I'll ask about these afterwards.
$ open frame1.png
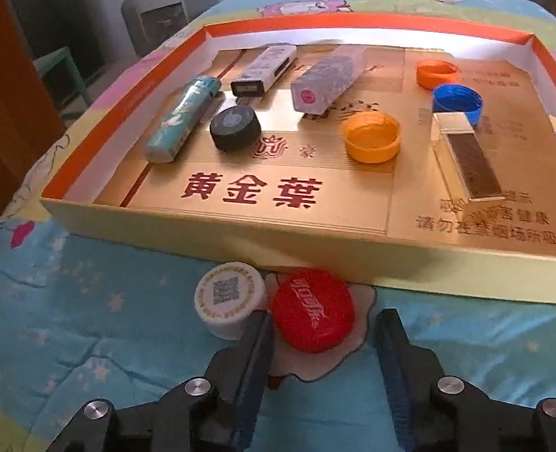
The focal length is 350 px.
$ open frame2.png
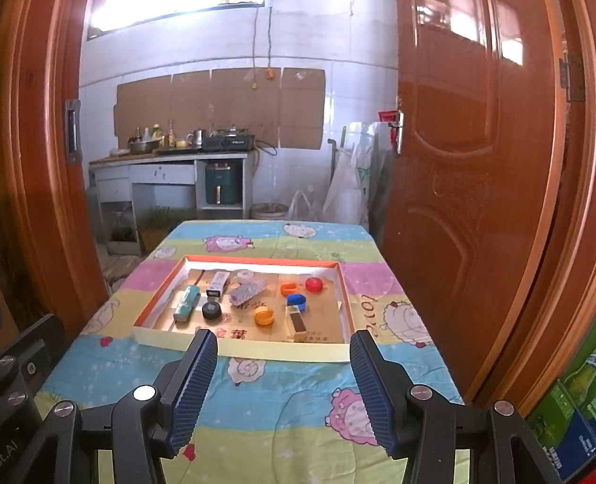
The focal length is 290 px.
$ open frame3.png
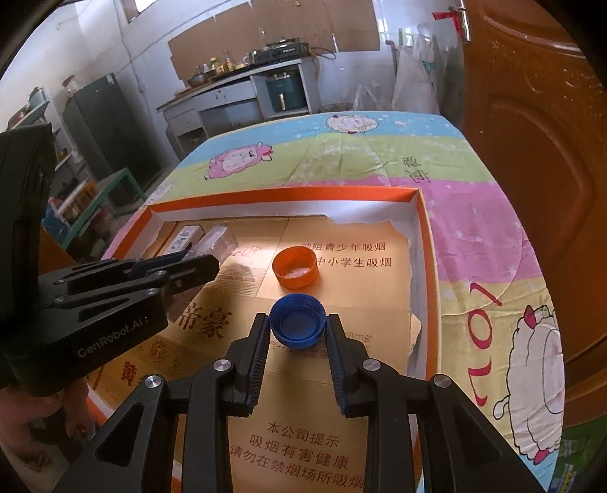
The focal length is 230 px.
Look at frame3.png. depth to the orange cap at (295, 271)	0.166 meters
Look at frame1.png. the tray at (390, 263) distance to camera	0.116 meters
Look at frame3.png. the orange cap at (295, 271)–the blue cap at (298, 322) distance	0.047 meters
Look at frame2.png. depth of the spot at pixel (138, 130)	2.117 meters
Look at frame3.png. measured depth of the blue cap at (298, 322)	0.128 meters
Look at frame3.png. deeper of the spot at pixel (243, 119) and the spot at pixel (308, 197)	the spot at pixel (243, 119)
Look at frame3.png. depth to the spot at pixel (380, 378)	0.066 meters
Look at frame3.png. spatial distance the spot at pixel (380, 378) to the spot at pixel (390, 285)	0.087 meters
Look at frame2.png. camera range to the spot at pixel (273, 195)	2.341 meters
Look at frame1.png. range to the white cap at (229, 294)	0.132 meters
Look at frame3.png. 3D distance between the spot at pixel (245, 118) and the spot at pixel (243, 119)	0.025 meters
